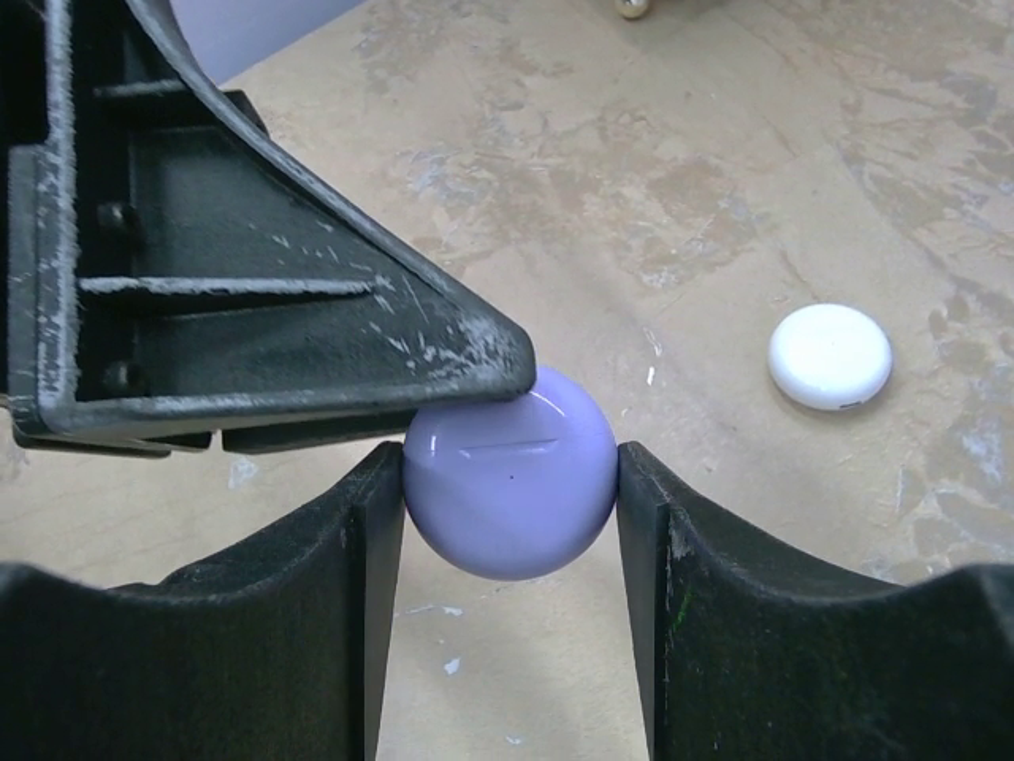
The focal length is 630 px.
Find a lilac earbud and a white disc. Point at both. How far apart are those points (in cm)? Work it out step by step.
Lilac earbud: at (509, 479), depth ≈ 13.2 cm
White disc: at (829, 352), depth ≈ 26.3 cm
Difference across the image ≈ 13.9 cm
Depth difference = 26.3 − 13.2 = 13.1 cm
Distance = √(difference across the image² + depth difference²) = √(13.9² + 13.1²) = 19.1 cm
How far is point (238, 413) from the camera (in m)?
0.11
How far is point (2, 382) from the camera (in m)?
0.10
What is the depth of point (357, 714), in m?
0.10
